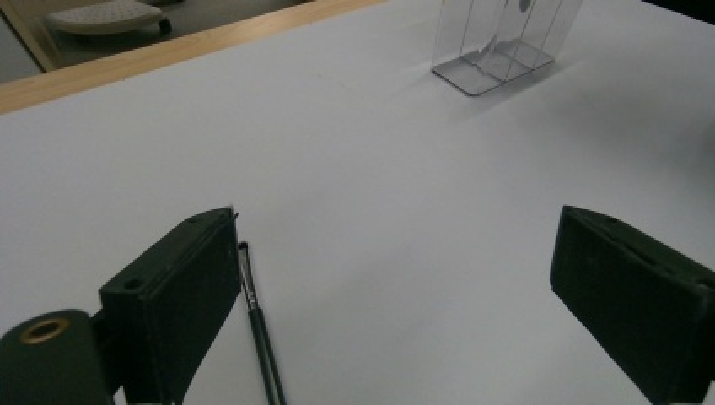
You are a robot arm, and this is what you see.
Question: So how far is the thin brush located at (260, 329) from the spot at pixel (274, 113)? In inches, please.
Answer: 7.3 in

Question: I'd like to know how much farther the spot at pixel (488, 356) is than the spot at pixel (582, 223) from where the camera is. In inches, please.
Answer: 4.0 in

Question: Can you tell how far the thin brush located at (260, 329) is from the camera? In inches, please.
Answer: 7.4 in

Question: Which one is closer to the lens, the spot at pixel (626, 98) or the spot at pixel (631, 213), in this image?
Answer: The spot at pixel (631, 213)

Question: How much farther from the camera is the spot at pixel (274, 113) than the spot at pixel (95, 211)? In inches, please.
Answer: 2.7 in

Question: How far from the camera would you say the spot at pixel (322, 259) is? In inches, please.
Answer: 8.6 in

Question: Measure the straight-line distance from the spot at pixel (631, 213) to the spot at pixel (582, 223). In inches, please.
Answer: 8.3 in

